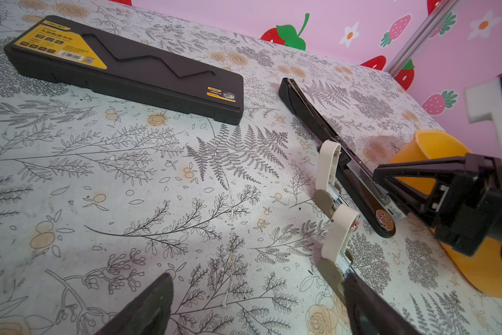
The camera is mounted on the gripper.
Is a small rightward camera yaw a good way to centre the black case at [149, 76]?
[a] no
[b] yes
a
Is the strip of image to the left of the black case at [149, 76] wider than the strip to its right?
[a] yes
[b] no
b
